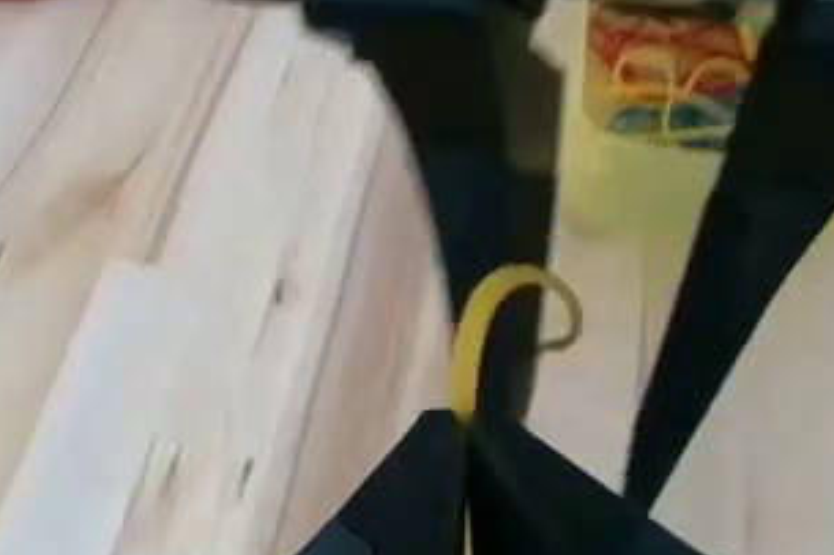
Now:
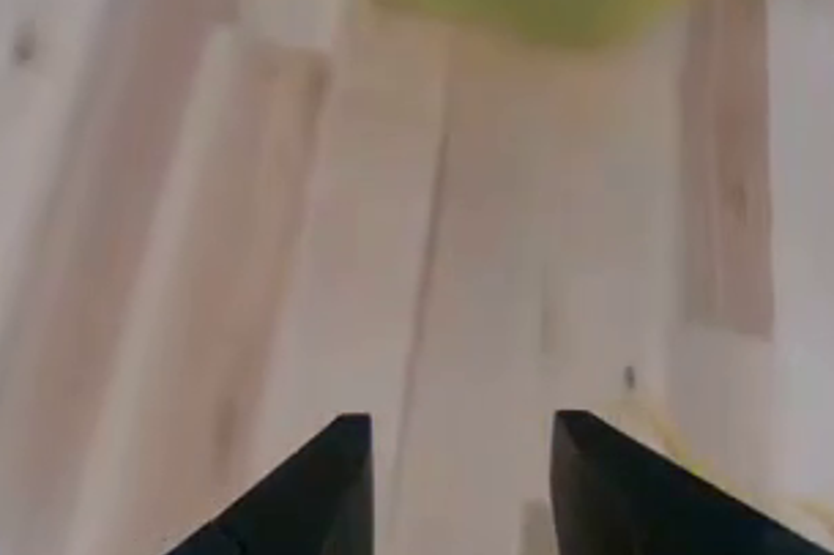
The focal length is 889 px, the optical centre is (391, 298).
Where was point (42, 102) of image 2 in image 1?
[295, 336]
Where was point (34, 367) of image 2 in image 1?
out of view
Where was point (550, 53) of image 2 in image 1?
hidden
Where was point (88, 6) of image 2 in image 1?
[330, 252]
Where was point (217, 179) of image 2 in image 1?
[441, 397]
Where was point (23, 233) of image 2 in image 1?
[282, 450]
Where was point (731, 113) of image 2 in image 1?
out of view
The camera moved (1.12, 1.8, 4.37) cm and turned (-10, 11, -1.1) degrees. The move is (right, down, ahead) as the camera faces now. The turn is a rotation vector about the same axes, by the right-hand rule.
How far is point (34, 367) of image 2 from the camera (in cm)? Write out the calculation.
In image 1: out of view, so can't triangulate
Depth ≈ 26.3 cm
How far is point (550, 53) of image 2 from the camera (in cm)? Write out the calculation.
In image 1: hidden, so can't triangulate
Depth ≈ 34.7 cm
